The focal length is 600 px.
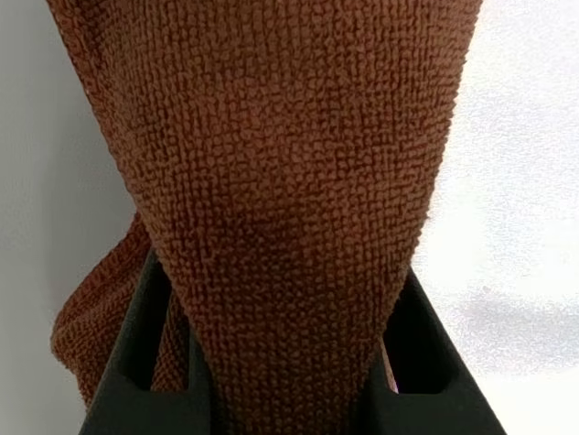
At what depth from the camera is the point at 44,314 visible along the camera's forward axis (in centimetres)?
15.4

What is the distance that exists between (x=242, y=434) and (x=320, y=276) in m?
0.027

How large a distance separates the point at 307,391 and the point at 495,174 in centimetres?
9.5

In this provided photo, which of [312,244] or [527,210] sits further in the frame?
[527,210]

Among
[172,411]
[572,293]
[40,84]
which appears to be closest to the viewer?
[172,411]

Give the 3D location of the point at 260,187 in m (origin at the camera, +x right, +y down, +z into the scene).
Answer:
(-0.004, -0.004, 0.085)

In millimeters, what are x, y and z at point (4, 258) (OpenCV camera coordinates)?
(-76, 11, 150)

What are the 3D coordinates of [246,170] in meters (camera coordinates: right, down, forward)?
(-0.006, -0.007, 0.085)

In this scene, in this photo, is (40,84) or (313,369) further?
(40,84)

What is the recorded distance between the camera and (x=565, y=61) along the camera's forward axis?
0.518ft

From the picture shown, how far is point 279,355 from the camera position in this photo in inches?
3.48

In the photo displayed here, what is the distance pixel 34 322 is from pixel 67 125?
5.4cm

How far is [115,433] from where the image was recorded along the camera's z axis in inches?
2.97

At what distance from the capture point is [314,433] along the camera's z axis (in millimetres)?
91

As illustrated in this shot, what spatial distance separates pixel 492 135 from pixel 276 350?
9.7 centimetres

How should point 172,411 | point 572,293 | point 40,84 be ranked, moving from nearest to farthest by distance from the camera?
point 172,411 → point 40,84 → point 572,293

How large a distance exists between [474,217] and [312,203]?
3.54 inches

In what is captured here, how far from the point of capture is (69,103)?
0.478 ft

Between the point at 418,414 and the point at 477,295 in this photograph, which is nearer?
the point at 418,414

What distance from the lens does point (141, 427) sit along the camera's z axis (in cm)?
7.7

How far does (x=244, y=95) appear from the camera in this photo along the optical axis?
0.281 ft

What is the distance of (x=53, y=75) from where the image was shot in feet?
0.476

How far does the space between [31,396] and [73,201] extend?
5.7cm
